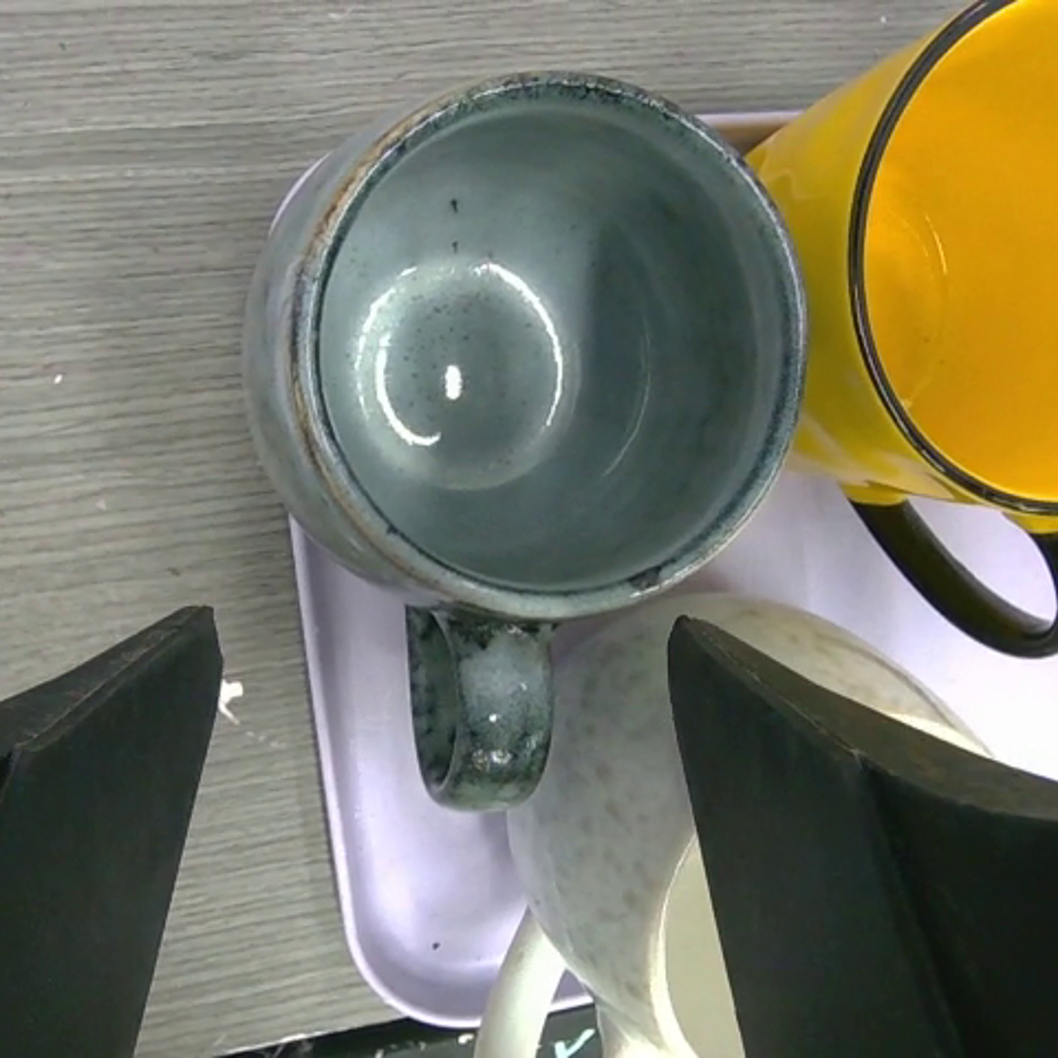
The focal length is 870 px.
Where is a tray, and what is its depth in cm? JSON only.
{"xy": [426, 887], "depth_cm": 22.8}
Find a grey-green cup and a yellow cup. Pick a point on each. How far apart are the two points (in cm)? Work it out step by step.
Grey-green cup: at (525, 329), depth ≈ 20.3 cm
Yellow cup: at (966, 197), depth ≈ 20.1 cm
Difference in the image plane ≈ 10.8 cm
Depth difference = 20.3 - 20.1 = 0.2 cm
Total distance = √(difference in the image plane² + depth difference²) = √(10.8² + 0.2²) = 10.8 cm
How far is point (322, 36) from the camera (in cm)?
19.7
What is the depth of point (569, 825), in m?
0.164
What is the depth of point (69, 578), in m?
0.203
